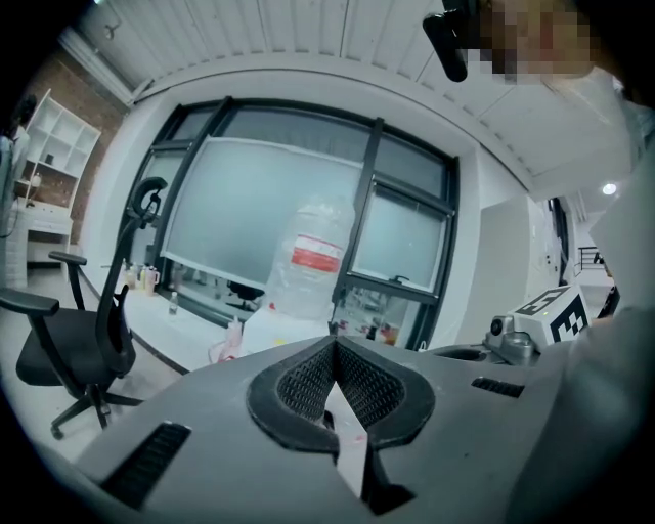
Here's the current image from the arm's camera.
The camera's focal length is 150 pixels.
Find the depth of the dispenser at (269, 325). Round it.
Approx. 47cm.
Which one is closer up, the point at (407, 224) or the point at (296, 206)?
The point at (296, 206).
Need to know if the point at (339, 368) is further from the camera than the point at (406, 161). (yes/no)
No.
